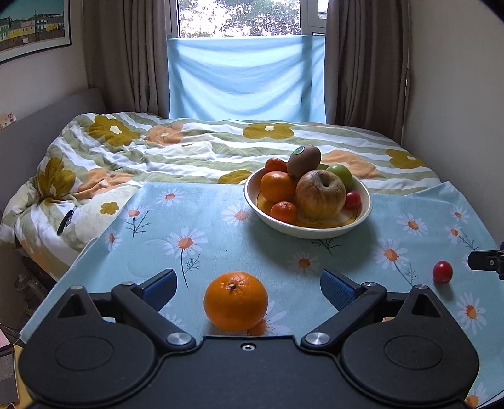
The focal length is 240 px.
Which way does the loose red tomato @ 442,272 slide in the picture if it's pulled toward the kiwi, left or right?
left
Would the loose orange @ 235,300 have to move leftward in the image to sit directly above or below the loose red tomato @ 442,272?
no
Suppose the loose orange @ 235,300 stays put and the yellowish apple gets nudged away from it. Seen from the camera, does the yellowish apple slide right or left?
right
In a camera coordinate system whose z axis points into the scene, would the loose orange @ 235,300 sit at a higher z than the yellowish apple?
no
